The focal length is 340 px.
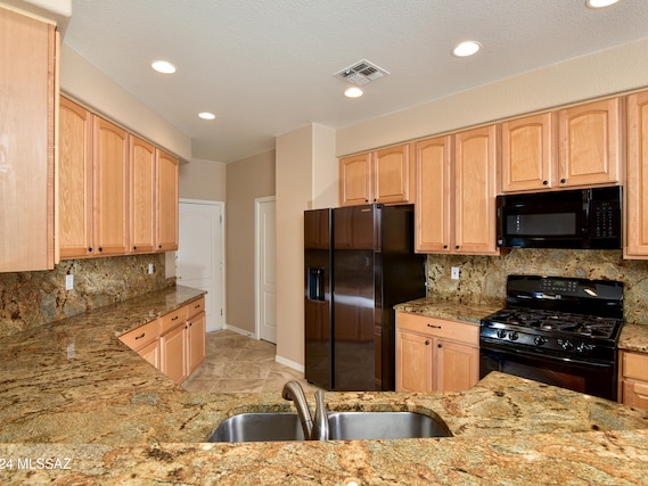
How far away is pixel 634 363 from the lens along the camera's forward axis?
1866mm

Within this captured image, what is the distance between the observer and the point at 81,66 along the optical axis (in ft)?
7.56

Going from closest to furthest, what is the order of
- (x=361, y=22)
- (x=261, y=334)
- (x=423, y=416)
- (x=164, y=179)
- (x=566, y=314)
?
(x=423, y=416), (x=361, y=22), (x=566, y=314), (x=164, y=179), (x=261, y=334)

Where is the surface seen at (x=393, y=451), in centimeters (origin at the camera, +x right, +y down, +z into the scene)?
(15, 46, 74)

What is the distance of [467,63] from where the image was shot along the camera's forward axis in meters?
2.34

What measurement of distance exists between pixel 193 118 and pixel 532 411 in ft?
11.9

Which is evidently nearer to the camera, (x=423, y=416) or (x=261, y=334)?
(x=423, y=416)

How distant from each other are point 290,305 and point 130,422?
2.84 metres

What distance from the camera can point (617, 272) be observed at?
2374 mm

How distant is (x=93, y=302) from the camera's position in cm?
296

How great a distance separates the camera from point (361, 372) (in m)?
3.01

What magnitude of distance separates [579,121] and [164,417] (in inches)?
113

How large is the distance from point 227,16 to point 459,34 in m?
1.34

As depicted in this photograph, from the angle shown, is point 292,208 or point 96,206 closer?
point 96,206

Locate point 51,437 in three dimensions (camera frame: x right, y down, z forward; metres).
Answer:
(-0.78, 0.56, 1.01)

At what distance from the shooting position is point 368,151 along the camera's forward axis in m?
3.51

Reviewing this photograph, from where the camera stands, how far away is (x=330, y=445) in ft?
2.52

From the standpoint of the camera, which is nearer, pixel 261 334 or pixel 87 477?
pixel 87 477

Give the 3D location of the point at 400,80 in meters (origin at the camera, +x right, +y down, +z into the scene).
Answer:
(0.59, -1.25, 2.60)

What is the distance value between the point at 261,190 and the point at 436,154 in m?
2.70

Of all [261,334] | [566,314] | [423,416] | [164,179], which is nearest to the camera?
[423,416]

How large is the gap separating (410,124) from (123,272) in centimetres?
309

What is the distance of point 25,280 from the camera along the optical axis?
229 centimetres
